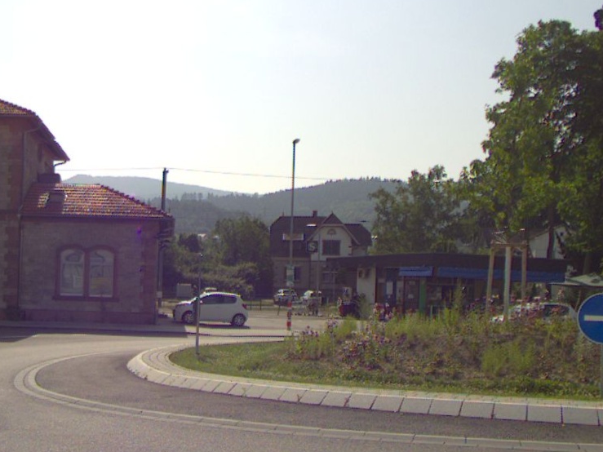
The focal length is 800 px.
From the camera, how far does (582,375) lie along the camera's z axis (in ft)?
40.3

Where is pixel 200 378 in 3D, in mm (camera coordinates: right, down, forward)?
(-1547, 2242, 12159)

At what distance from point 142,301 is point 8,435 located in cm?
2705

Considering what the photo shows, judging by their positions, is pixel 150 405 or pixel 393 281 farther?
pixel 393 281

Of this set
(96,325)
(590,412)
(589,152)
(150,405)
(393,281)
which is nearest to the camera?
(590,412)

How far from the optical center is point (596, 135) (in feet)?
175

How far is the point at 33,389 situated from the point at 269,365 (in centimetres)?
450

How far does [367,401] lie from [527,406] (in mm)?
1777

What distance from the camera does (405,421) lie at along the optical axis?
8.99 meters

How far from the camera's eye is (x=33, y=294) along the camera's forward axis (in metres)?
33.8

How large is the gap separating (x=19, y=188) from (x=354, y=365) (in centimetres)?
2554

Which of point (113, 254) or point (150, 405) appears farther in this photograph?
point (113, 254)

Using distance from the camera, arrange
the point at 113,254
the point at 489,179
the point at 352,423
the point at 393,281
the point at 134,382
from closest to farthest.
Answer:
the point at 352,423, the point at 134,382, the point at 489,179, the point at 113,254, the point at 393,281

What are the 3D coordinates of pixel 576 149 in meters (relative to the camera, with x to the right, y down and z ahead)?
(16.10, -4.24, 53.41)

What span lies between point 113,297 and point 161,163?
29324 millimetres

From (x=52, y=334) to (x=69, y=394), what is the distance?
47.5 feet

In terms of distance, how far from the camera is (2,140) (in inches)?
1329

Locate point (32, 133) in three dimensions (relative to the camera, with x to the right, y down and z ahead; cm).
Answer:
(-1288, -438, 3739)

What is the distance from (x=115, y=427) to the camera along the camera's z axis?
8426 millimetres

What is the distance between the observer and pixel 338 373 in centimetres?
1325

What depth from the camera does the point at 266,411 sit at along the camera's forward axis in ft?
31.4

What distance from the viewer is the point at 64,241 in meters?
34.3

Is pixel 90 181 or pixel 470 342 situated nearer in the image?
pixel 470 342
